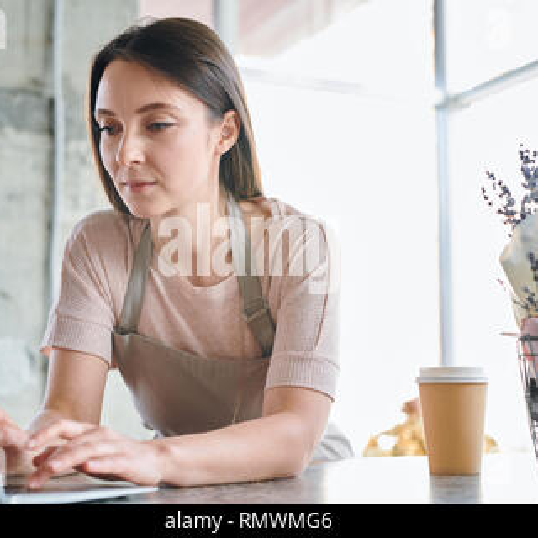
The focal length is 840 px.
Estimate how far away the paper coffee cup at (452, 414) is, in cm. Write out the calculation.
Opposite edges: (452, 366), (452, 475)
Physical size ≈ 12.8 cm
Size in pixels = 475 - 366 = 109 px
Distance from the camera = focal length × physical size / size in pixels = 840 × 12.8 / 109 = 98.6 cm
